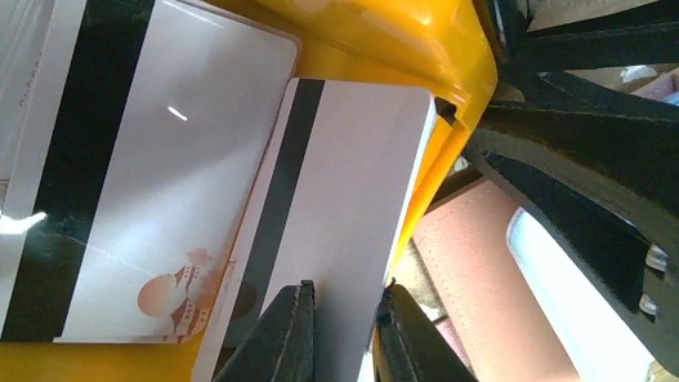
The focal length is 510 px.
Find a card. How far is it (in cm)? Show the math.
Location: (156, 93)
Endpoints: (91, 340), (182, 4)
Span in the image = √((182 − 91)² + (340 − 4)²) = 348 px
Actual span ≈ 8.4 cm
Distance from the camera = focal length × actual span ÷ span in the image = 510 × 8.4 ÷ 348 = 12.3 cm
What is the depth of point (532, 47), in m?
0.136
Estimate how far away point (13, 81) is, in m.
0.104
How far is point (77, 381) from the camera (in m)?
0.116
